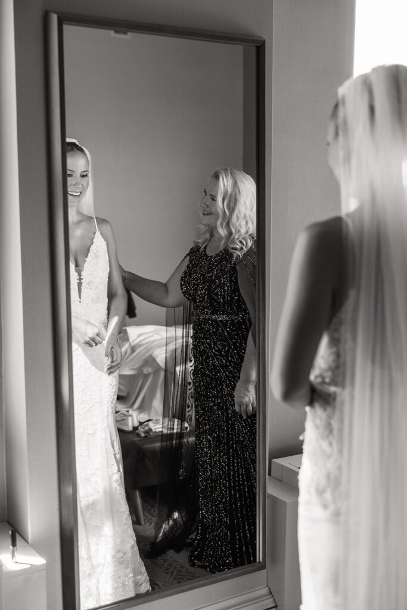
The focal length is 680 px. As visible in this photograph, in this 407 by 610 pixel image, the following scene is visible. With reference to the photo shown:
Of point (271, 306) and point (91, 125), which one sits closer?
point (91, 125)

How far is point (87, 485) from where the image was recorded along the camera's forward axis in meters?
2.20

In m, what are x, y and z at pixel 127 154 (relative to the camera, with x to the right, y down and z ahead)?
(-0.24, -0.48, 2.16)

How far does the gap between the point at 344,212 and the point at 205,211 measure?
0.93 metres

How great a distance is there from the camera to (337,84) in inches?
118

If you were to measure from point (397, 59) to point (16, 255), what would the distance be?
1.97 m

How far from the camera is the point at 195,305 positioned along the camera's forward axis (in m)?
2.36

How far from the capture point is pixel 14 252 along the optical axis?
7.05 ft

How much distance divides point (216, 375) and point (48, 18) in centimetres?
129

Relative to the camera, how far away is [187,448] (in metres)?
2.38

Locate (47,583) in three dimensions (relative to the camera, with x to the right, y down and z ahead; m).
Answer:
(-0.50, 0.90, 2.19)

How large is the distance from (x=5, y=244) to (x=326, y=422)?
1.27m

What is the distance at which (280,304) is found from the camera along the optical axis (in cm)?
292

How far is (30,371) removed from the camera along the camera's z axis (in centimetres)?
213

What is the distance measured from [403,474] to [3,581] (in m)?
1.22

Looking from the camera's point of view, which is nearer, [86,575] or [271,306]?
[86,575]

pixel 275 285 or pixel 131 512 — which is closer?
pixel 131 512

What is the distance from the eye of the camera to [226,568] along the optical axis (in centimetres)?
254

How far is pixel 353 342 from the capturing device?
4.84ft

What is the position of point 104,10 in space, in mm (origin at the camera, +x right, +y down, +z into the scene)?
(-313, -932, 2143)

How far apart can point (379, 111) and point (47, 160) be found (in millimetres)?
1094
